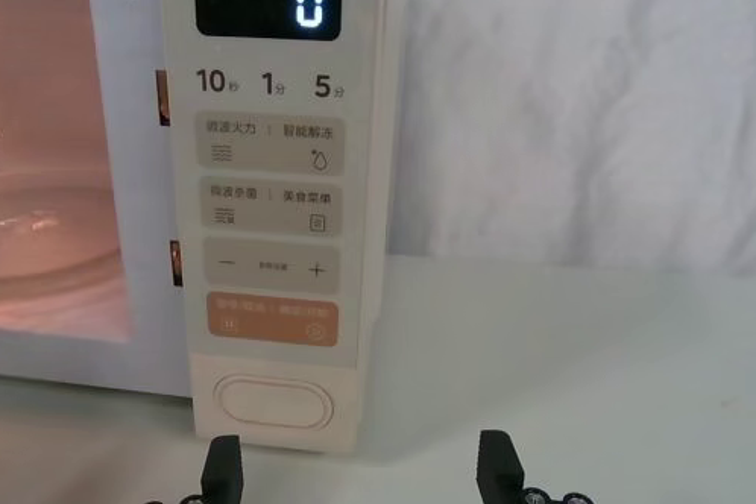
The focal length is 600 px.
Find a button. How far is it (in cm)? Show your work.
Location: (269, 401)
Edges: (214, 396), (333, 408)
Apparent span = √((333 - 214)² + (408 - 396)²) = 120 px
Physical span ≈ 5.8 cm
Depth = focal length × physical span / apparent span = 600 × 5.8 / 120 = 29.0 cm
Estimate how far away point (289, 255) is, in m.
0.249
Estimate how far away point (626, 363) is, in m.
0.396
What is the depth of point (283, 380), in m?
0.277
